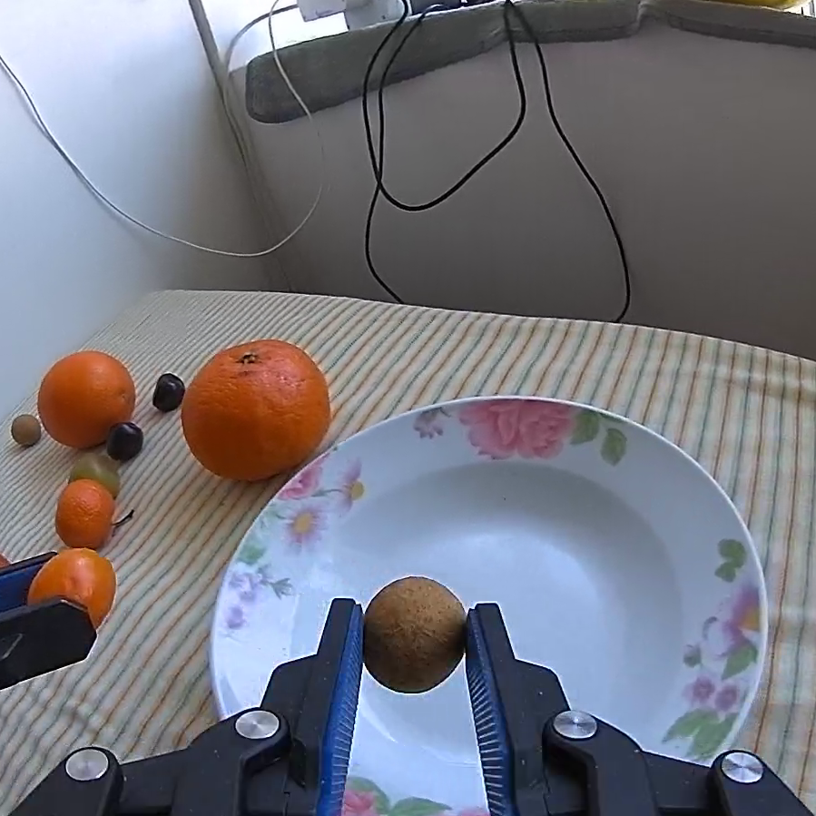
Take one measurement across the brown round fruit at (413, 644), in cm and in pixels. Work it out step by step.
Actual span ≈ 2.6 cm
Endpoints: (412, 693), (416, 577)
Apparent span = sqrt((416 - 412)^2 + (693 - 577)^2) = 116 px
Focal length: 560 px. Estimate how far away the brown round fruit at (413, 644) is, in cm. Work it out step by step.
Distance = focal length * actual span / apparent span = 560 * 2.6 / 116 = 12.6 cm
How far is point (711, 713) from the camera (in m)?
0.123
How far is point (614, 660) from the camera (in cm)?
16.6
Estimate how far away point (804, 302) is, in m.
0.370
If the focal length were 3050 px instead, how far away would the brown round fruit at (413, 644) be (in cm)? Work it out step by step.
Distance = focal length * actual span / apparent span = 3050 * 2.6 / 116 = 68.4 cm
